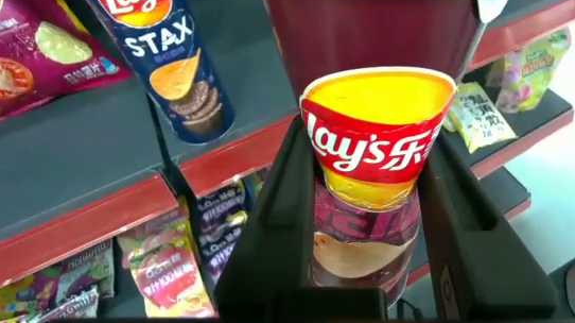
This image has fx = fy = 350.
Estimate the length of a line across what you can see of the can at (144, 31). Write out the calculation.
True span ≈ 6.0 cm
Opposite edges: (120, 48), (186, 3)
Apparent span = √((186 − 120)² + (48 − 3)²) = 80 px
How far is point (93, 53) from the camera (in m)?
0.409
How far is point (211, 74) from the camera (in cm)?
31.9
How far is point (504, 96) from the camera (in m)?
0.867
